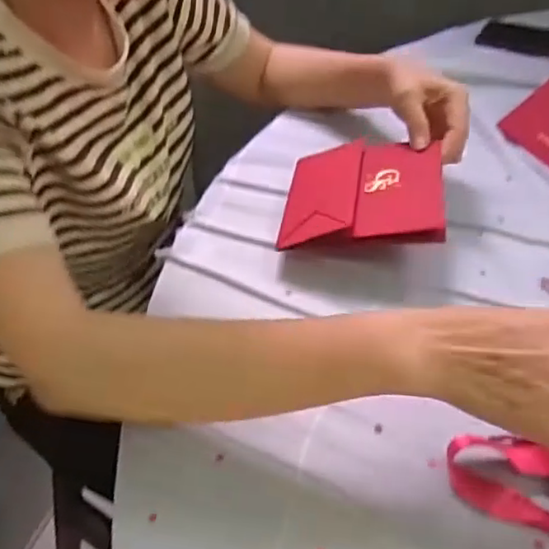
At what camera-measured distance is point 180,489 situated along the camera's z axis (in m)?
0.397

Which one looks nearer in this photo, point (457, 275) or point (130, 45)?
point (457, 275)

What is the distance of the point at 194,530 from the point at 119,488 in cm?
5.7

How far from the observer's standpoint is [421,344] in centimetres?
35.3

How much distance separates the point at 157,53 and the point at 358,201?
0.905 feet

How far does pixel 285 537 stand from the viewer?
374 millimetres

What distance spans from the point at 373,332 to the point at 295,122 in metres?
0.418

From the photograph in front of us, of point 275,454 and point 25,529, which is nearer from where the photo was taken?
point 275,454

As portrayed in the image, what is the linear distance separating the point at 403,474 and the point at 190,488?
13.5cm

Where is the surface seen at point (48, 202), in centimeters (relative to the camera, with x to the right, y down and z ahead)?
(-19.3, -6.2, 54.1)

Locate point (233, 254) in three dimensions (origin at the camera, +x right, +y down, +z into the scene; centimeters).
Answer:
(-3.6, -1.8, 55.0)

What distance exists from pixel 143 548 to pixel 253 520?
66 mm

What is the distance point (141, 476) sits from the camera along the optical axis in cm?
40.2

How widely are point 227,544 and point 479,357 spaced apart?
0.602 feet

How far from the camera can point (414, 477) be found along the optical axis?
396 millimetres

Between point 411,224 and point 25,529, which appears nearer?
point 411,224

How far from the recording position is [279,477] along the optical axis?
1.310 feet

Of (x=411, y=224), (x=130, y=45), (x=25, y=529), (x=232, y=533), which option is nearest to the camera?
(x=232, y=533)

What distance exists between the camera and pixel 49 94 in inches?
21.19

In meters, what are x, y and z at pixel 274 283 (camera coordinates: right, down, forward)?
(0.000, 0.008, 0.524)

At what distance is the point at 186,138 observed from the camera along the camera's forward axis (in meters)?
0.687

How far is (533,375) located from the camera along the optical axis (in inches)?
12.82

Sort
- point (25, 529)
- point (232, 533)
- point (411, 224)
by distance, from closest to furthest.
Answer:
point (232, 533) < point (411, 224) < point (25, 529)
